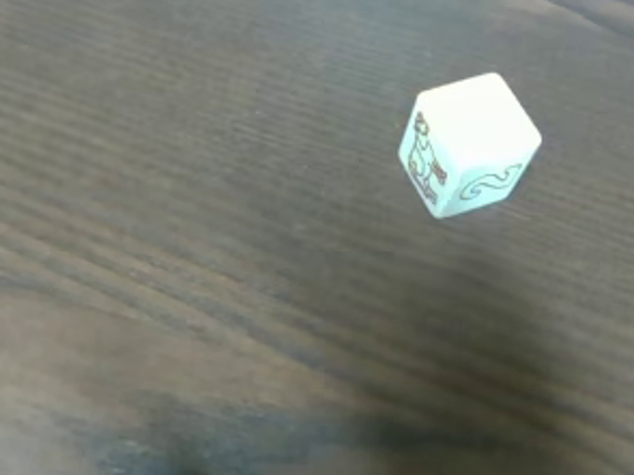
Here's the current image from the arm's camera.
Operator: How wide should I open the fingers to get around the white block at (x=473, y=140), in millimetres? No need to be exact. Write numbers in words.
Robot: forty millimetres
